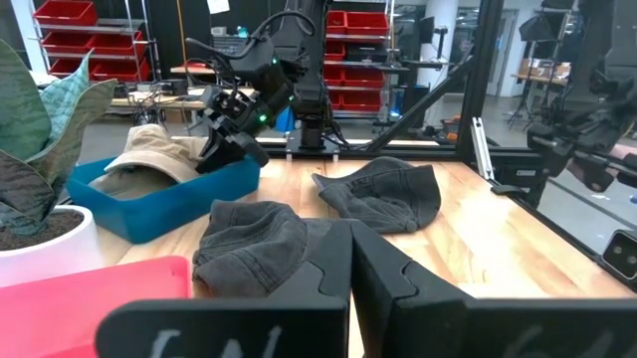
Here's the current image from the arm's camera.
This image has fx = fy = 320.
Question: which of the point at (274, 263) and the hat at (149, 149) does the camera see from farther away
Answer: The hat at (149, 149)

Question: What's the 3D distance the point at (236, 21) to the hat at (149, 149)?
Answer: 4410 mm

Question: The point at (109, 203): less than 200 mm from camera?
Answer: No

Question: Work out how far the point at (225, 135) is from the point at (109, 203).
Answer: 182 mm

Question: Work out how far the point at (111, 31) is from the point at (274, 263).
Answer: 4301 mm

